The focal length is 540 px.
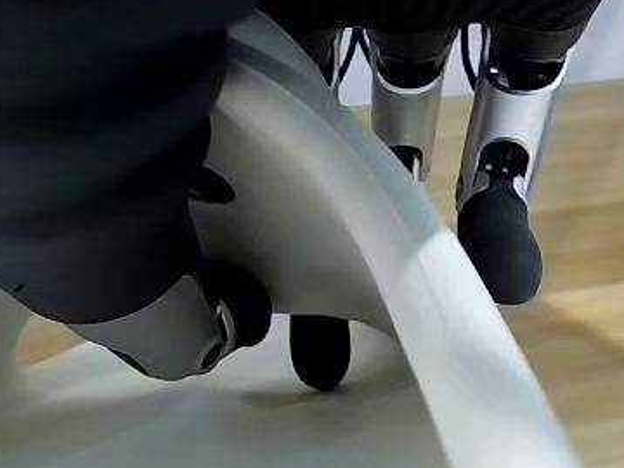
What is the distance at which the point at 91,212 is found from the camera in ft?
0.22

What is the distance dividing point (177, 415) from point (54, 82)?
0.341 ft

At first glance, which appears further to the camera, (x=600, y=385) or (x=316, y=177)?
(x=600, y=385)

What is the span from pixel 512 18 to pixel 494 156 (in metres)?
0.05

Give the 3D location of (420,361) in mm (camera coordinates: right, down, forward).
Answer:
(13, 15, 63)

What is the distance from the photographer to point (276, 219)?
0.299ft

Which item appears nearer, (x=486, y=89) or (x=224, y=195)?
(x=224, y=195)

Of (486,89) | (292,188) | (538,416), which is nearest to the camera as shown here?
(538,416)

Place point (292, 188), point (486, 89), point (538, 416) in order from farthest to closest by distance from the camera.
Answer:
1. point (486, 89)
2. point (292, 188)
3. point (538, 416)

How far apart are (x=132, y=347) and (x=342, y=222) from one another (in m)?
0.04

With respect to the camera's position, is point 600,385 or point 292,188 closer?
point 292,188

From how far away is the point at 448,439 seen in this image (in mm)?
60

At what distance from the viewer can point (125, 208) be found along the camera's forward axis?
68mm

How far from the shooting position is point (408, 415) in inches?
4.28

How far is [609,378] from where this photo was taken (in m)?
0.16

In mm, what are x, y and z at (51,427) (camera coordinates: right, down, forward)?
(-65, 49, 140)

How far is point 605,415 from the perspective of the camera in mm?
145

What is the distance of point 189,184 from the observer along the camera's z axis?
0.07 m

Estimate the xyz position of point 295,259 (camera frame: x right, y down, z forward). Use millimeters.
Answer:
(-3, 5, 99)

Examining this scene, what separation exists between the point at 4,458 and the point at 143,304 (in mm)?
80

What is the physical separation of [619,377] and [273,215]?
12.9 cm

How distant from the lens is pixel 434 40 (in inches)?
4.72
